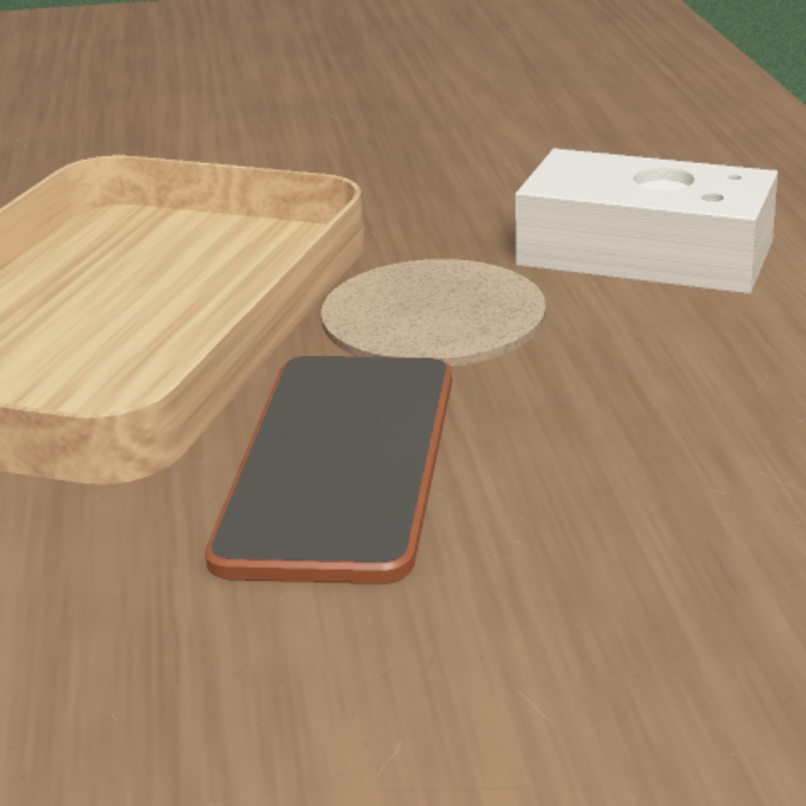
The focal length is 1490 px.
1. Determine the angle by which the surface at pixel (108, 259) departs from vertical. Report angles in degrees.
about 90°
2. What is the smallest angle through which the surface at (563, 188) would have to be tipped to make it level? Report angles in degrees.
about 1°
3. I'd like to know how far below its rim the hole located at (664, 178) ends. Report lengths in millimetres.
about 6 mm
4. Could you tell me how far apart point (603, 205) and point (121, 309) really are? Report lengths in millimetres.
about 215 mm
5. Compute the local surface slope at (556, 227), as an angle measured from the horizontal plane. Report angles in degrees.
about 90°
